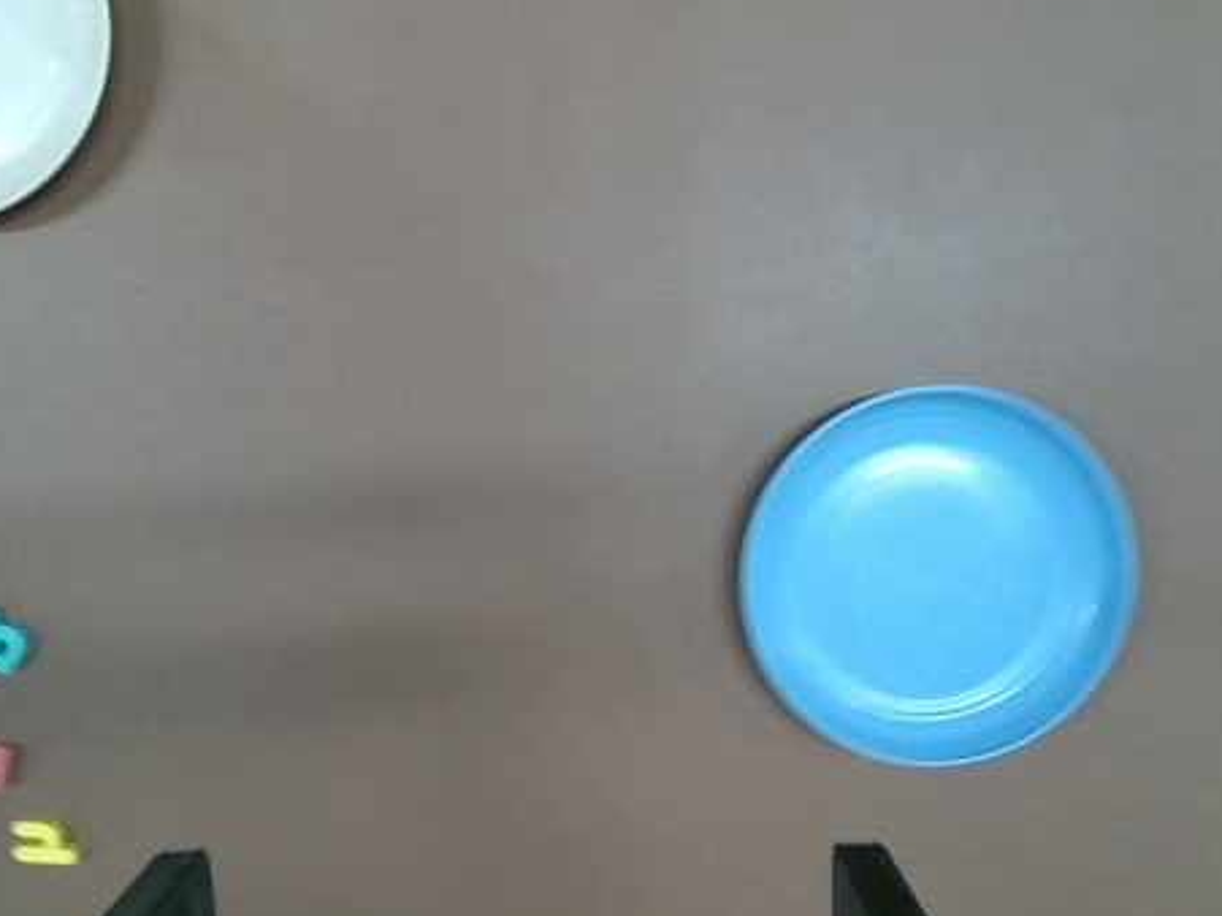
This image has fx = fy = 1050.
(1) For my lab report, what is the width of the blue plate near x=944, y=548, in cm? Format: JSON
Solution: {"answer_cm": 20}
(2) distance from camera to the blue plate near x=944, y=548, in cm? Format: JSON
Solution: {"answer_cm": 55}
